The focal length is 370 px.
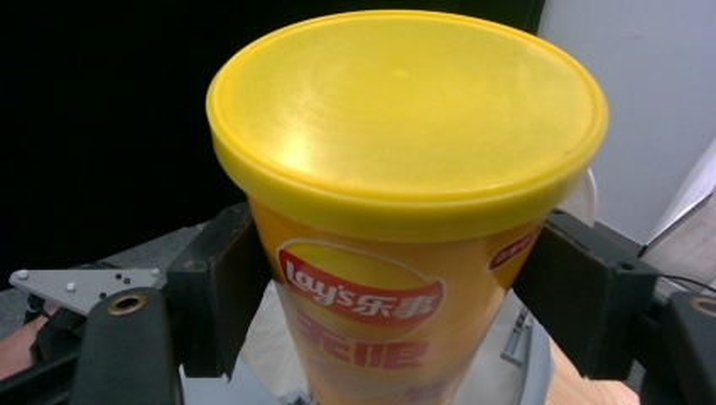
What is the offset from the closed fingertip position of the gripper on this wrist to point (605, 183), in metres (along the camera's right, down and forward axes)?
(1.036, -0.087, 1.424)

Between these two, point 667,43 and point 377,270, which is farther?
point 667,43

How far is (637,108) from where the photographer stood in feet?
4.457

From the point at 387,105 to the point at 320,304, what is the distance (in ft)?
0.131

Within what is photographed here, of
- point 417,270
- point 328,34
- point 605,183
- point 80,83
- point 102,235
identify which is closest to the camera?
point 417,270

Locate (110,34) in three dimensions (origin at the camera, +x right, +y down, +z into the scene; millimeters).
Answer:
(-468, -318, 691)

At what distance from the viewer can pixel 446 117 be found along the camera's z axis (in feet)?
0.205

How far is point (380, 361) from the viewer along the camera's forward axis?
3.17 inches

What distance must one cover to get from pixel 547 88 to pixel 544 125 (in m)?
0.012

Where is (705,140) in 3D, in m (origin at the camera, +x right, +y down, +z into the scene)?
(1.190, -0.210, 1.250)

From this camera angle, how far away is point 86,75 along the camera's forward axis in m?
0.703

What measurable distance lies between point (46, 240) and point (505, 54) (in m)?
1.053

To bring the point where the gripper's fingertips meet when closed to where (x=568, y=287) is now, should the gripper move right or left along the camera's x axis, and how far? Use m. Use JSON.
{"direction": "right", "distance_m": 0.037}

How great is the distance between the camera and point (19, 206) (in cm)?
76.0

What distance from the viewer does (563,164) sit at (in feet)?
0.178

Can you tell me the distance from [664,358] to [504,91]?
54mm

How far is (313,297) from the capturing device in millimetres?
71

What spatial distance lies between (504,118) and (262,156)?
40 mm

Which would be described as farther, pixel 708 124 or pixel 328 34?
pixel 708 124

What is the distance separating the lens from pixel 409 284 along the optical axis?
62 mm

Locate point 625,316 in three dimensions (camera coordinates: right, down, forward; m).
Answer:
(0.052, 0.022, 0.070)

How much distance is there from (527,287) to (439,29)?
2.60 inches

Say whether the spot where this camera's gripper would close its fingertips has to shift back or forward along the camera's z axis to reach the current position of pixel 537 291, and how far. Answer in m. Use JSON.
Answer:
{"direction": "back", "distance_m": 0.024}

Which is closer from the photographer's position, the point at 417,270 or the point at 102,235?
the point at 417,270

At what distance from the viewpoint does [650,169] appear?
54.86 inches

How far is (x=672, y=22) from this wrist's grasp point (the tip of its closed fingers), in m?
1.619

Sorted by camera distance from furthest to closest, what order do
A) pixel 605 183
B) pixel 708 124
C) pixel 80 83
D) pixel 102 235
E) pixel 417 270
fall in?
1. pixel 605 183
2. pixel 708 124
3. pixel 102 235
4. pixel 80 83
5. pixel 417 270
